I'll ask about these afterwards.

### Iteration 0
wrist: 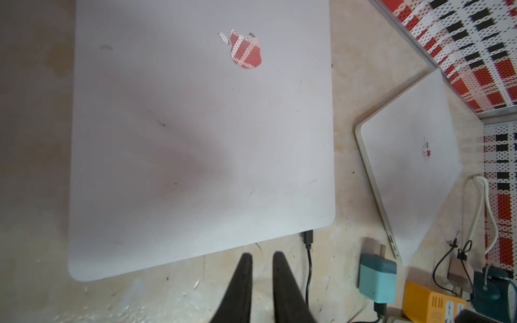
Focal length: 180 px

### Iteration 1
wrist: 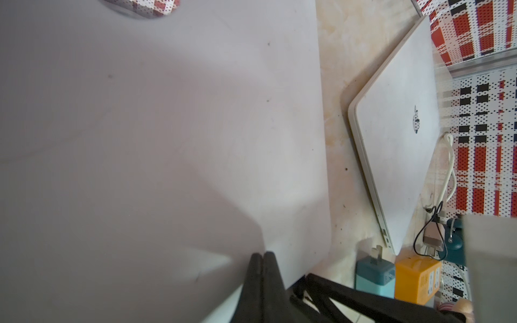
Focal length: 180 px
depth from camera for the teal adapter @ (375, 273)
~18.5 centimeters.
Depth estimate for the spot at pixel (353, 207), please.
~19.2 centimeters.
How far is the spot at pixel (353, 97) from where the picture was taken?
~18.3 centimeters.
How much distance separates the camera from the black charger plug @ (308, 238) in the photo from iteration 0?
~18.4 centimeters.
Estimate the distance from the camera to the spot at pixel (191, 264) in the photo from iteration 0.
~14.2 centimeters.
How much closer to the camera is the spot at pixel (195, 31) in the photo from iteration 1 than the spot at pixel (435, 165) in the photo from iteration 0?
24.8 centimeters.
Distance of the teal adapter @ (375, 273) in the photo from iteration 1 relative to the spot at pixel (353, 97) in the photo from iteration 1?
~17.0 centimeters.
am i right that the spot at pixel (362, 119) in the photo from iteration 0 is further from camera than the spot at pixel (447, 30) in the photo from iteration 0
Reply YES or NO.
NO.
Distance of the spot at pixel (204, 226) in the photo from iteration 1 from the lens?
~8.2 centimeters.
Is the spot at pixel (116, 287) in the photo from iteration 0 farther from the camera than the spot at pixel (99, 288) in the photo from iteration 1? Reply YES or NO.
YES.
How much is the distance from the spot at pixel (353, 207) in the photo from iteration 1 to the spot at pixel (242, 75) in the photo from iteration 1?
~17.1 centimeters.
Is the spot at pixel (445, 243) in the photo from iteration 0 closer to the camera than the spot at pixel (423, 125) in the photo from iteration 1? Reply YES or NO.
NO.
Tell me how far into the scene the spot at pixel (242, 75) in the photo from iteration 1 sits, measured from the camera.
~9.0 centimeters.
